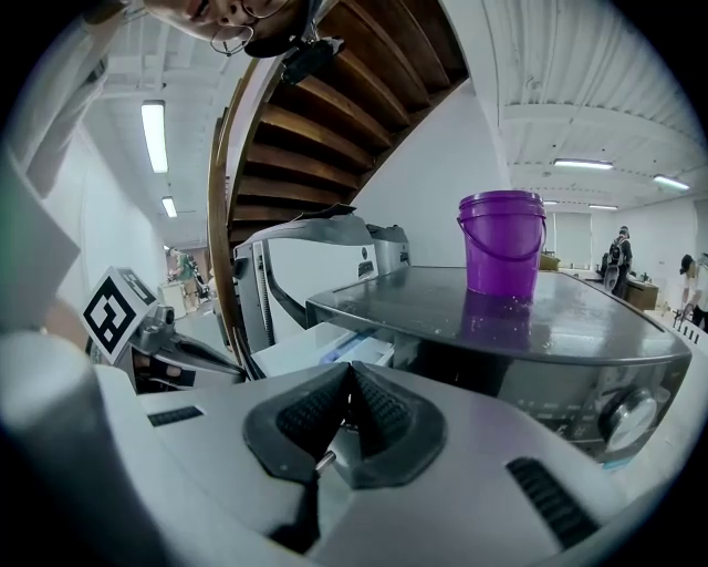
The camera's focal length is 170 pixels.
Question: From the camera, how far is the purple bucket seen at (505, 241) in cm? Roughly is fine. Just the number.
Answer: 21

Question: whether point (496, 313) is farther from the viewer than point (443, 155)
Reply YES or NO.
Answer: NO.

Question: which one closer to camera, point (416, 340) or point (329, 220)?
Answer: point (416, 340)

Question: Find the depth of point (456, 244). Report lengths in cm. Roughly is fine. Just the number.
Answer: 136

